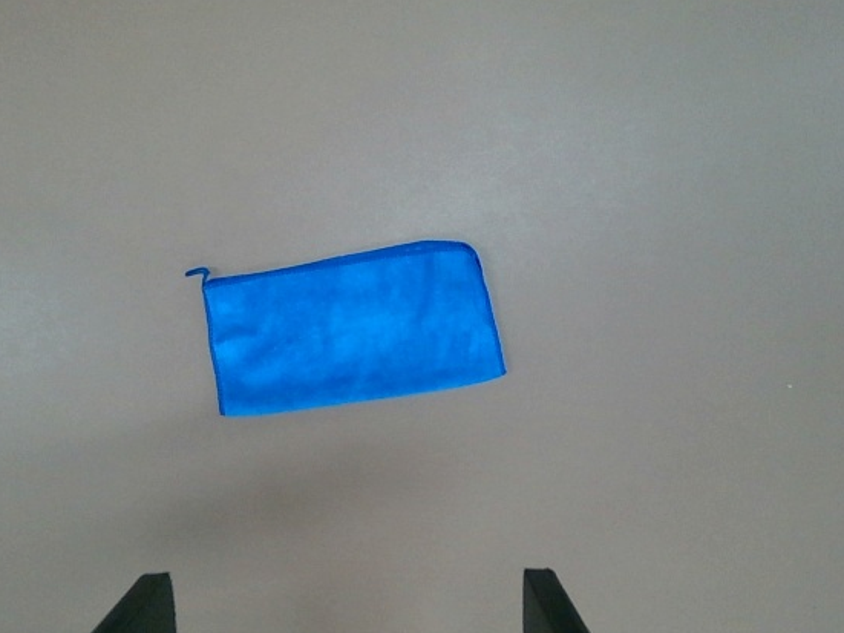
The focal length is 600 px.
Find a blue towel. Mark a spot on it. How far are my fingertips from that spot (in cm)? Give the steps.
Where the fingertips would meet: pixel (349, 581), depth ≈ 16.4 cm
Blue towel: pixel (392, 321), depth ≈ 61.0 cm
Ahead = object depth - fingertip depth = 61.0 - 16.4 = 44.6 cm
Right of the fingertips ≈ 1.6 cm
Down from the fingertips ≈ -10.5 cm
Straight-line distance = sqrt(ahead^2 + right^2 + down^2) = sqrt(44.6^2 + 1.6^2 + (-10.5)^2) = 45.8 cm
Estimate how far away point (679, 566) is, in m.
0.64
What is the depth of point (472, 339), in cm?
61.0
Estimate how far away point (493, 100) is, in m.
0.58
